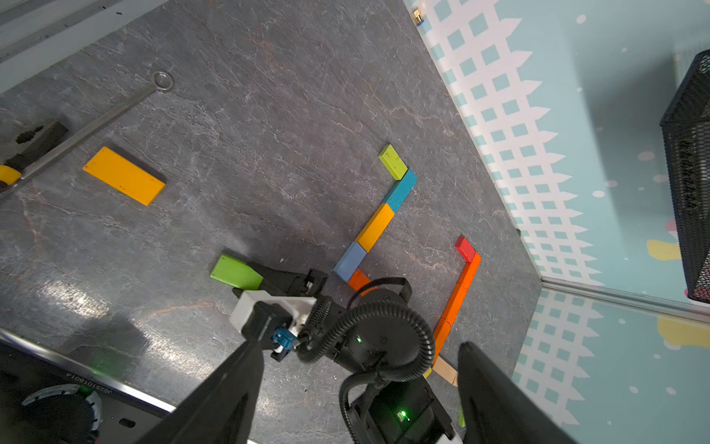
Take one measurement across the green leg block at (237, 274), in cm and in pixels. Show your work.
True size ≈ 6.0 cm
Endpoints: (215, 265), (260, 284)
Size in pixels = √((260 - 215)² + (284 - 265)²) = 49 px
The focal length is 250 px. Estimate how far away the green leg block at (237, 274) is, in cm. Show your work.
Depth = focal length · true size / size in pixels = 250 · 6.0 / 49 = 30.6 cm
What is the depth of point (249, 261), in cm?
34.5
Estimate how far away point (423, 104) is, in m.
0.53
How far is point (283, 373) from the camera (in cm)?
37.4
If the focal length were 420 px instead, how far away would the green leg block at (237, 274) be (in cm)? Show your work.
Depth = focal length · true size / size in pixels = 420 · 6.0 / 49 = 51.4 cm
